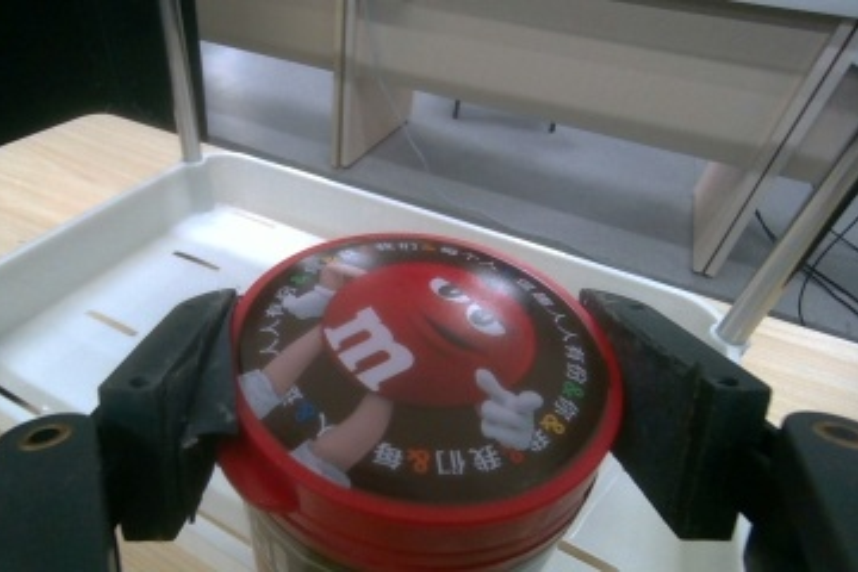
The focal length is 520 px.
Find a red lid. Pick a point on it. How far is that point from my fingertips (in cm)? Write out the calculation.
Where the fingertips would meet: pixel (399, 316), depth ≈ 11.2 cm
Red lid: pixel (427, 399), depth ≈ 7.4 cm
Ahead = object depth - fingertip depth = 7.4 - 11.2 = -3.8 cm
Right of the fingertips ≈ 0.1 cm
Down from the fingertips ≈ 1.0 cm
Straight-line distance = √(ahead² + right² + down²) = √((-3.8)² + 0.1² + 1.0²) = 3.9 cm
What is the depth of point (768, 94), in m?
1.302
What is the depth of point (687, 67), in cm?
135.5
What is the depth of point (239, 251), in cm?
32.1
